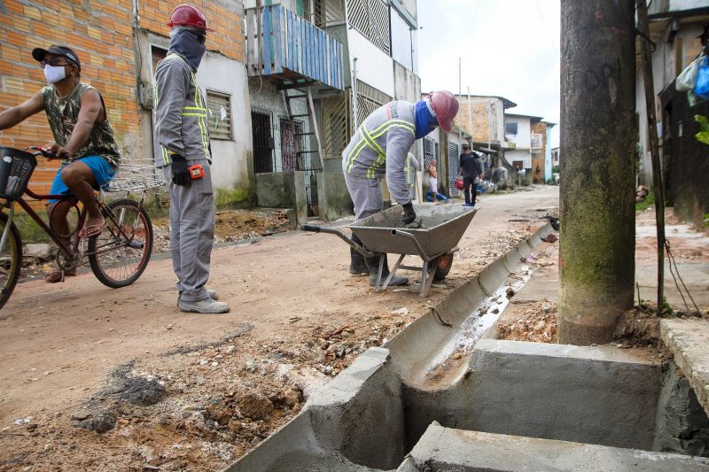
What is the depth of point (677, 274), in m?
7.750
